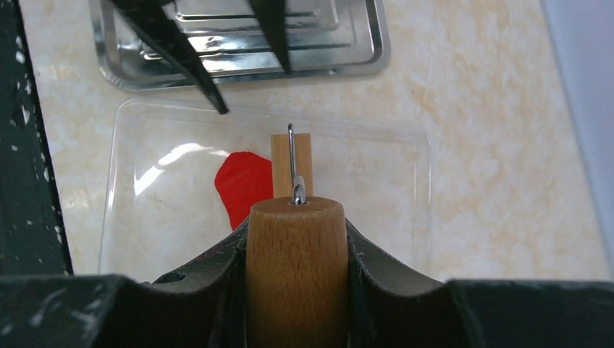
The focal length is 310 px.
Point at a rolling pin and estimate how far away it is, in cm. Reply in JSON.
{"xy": [297, 315], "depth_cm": 8.7}
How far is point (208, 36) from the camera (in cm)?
37.0
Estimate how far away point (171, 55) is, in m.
0.179
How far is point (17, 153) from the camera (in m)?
0.316
